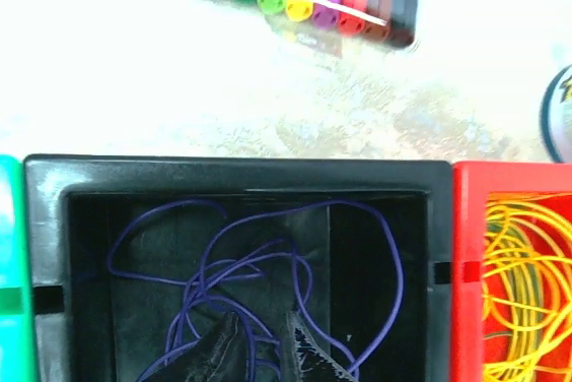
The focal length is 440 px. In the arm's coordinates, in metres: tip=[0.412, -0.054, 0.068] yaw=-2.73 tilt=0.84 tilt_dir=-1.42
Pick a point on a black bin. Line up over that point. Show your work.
Black bin: pixel (131, 304)
Going straight down, the gripper lands at: (236, 300)
Gap right in the picture ≈ -0.045 m
Gap up in the picture ≈ 0.000 m
Picture right, in the arm's axes = (cos(yaw), sin(yaw)) = (cos(-2.73), sin(-2.73)) = (-0.916, -0.400)
Picture up, in the arm's axes = (-sin(yaw), cos(yaw)) = (0.400, -0.916)
Move = gap right * picture right + gap up * picture up = -0.045 * (-0.916, -0.400) + 0.000 * (0.400, -0.916) = (0.041, 0.018) m
New position = tip + move = (0.412, -0.054) + (0.041, 0.018) = (0.453, -0.036) m
Length of the move = sqrt(0.041^2 + 0.018^2) = 0.045 m
Already lined up (within 0.02 m)? 0.045 >= 0.02, so no
